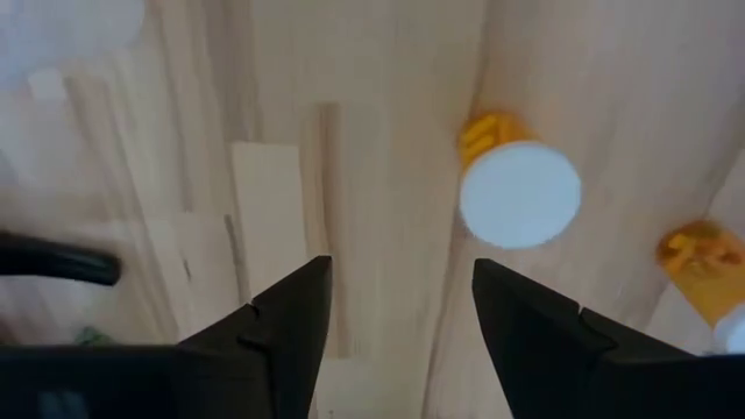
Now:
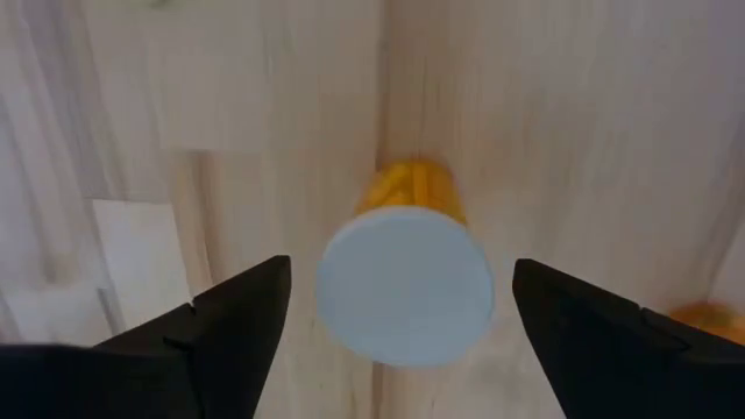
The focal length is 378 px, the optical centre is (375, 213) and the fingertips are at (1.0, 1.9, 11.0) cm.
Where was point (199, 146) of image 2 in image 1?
[328, 98]
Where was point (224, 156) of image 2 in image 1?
[347, 107]
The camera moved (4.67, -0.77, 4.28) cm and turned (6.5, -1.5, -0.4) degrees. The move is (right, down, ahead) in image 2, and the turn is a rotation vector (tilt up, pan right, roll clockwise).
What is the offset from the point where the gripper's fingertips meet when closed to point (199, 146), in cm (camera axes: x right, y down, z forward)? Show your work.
In image 1: (328, 98)
Lens distortion: small
Without the rotation = (328, 98) rotated by (-6.5, 1.5, 0.4) degrees = (340, 143)
Parallax in x = 340 - 199 = 141 px
Pixels from centre = 340 - 375 = -35 px
Depth = (focal length × move right - pixels from centre × move ahead) / parallax = (378 × 4.67 - (-35) × 4.28) / 141 = (1765.26 - (-149.8)) / 141 = 1915.06 / 141 = 13.6 cm
Right of the camera = (x - centre x) × depth / focal length = (199 - 375) × 13.6 / 378 = -6.3 cm
Down from the camera = (y - centre y) × depth / focal length = (146 - 213) × 13.6 / 378 = -2.4 cm
Offset = (right, down, depth) - fingertips = (-6.3, -2.4, 13.6) - (1.0, 1.9, 11.0) = (-7.3, -4.3, 2.6) cm
Between the fingers? no
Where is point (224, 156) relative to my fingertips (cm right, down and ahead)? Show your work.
In image 1: (347, 107)
Lens distortion: small
Without the rotation = (347, 107) rotated by (-6.5, 1.5, 0.4) degrees = (358, 152)
Parallax in x = 358 - 224 = 134 px
Pixels from centre = 358 - 375 = -17 px
Depth = (focal length × move right - pixels from centre × move ahead) / parallax = (378 × 4.67 - (-17) × 4.28) / 134 = (1765.26 - (-72.76)) / 134 = 1838.02 / 134 = 13.7 cm
Right of the camera = (x - centre x) × depth / focal length = (224 - 375) × 13.7 / 378 = -5.5 cm
Down from the camera = (y - centre y) × depth / focal length = (156 - 213) × 13.7 / 378 = -2.1 cm
Offset = (right, down, depth) - fingertips = (-5.5, -2.1, 13.7) - (1.0, 1.9, 11.0) = (-6.5, -4.0, 2.7) cm
Between the fingers? no
